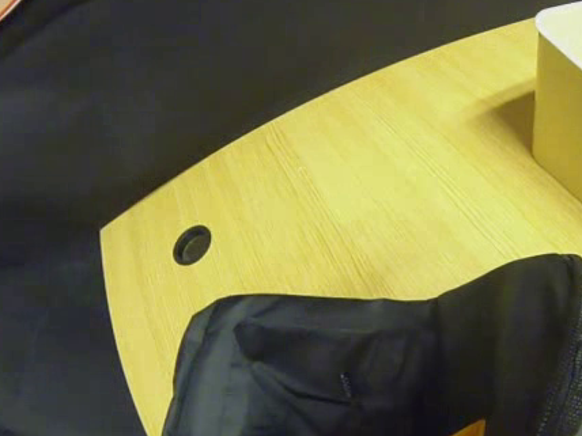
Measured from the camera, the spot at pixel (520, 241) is 372 mm away.
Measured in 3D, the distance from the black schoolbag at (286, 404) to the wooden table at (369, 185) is 283 mm.
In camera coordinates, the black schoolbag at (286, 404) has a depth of 314 mm.
